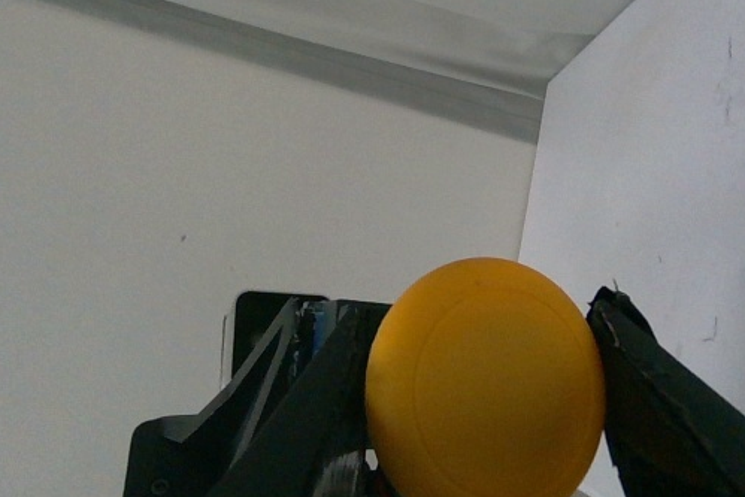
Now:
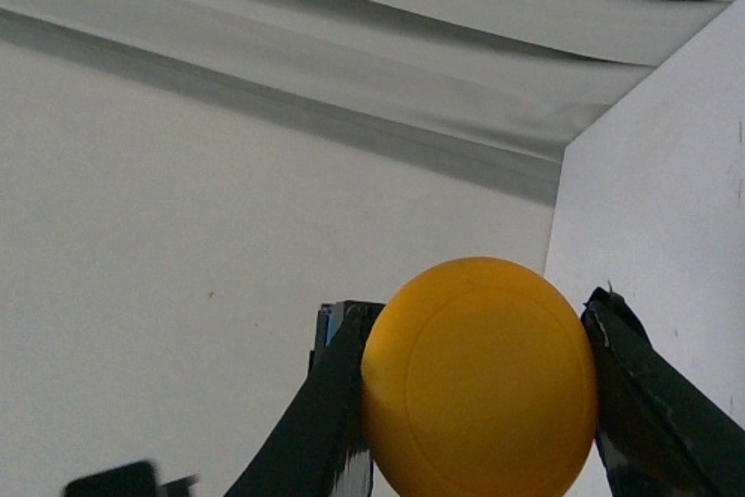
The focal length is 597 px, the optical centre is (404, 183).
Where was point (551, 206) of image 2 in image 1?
[533, 144]
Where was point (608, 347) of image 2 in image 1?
on the gripper
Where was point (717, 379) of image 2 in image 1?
[701, 301]
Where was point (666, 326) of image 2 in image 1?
[650, 252]
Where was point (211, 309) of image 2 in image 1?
[185, 252]
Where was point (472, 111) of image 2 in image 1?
[452, 45]
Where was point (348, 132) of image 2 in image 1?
[324, 69]
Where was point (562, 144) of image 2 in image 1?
[544, 79]
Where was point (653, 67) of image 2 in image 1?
out of view
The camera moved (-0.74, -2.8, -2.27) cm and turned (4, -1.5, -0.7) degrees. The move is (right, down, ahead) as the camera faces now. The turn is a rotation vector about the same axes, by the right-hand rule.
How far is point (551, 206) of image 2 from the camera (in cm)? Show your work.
In image 1: (533, 144)
Lens distortion: small
Corrected for the turn = (533, 144) rotated by (-4, 1.5, 0.7) degrees = (549, 187)
Shift in y = 187 - 206 = -19 px
Pixels from centre = 187 - 183 = 4 px
Depth = (focal length * move down - pixels from centre * move ahead) / shift = (597 * (-2.8) - 4 * (-2.27)) / (-19) = (-1671.6 - (-9.08)) / (-19) = -1662.52 / (-19) = 87.5 cm
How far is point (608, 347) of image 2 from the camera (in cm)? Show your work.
In image 1: it moves with the camera, so can't triangulate
Depth: about 8.4 cm
